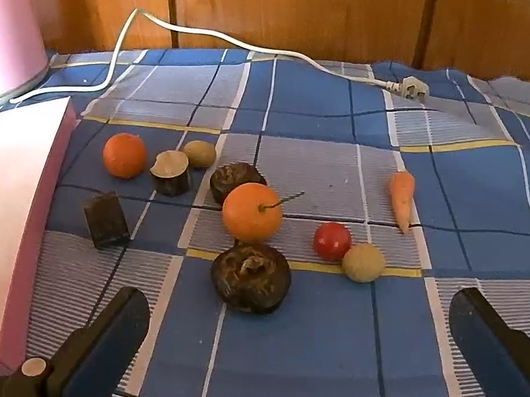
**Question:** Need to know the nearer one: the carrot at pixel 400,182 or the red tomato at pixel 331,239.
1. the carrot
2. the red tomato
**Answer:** 2.

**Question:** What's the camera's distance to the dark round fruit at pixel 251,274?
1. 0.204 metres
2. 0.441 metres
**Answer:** 1.

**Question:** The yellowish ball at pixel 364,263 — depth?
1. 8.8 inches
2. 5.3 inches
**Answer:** 1.

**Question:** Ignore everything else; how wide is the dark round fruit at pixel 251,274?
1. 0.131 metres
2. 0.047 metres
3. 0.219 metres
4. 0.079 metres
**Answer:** 2.

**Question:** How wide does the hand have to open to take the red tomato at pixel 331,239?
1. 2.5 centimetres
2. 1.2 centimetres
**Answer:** 1.

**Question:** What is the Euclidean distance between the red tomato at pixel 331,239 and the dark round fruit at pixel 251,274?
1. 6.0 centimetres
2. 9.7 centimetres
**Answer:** 1.

